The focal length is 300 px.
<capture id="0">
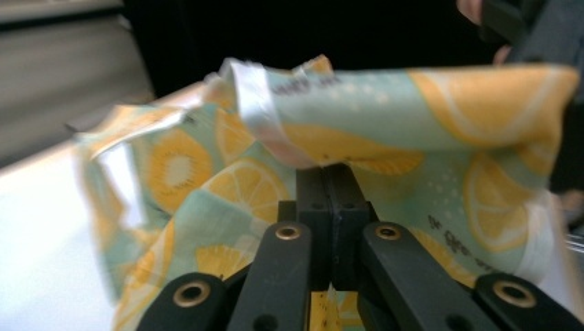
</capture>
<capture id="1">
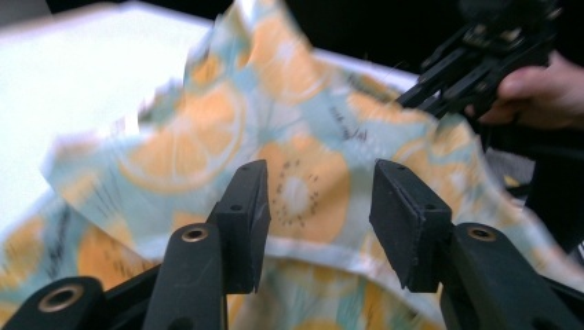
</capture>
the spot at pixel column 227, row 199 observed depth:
3.0 inches
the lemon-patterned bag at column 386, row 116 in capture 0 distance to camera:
3.2 inches
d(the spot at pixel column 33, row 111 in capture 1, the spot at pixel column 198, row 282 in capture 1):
12.4 inches
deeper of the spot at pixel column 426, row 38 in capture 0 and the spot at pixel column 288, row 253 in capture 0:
The spot at pixel column 426, row 38 in capture 0
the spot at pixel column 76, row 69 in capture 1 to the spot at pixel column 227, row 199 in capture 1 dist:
14.0 inches
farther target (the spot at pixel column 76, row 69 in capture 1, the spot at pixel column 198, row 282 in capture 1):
The spot at pixel column 76, row 69 in capture 1
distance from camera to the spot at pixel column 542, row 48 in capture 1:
8.7 inches
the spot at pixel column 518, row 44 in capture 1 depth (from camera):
9.0 inches
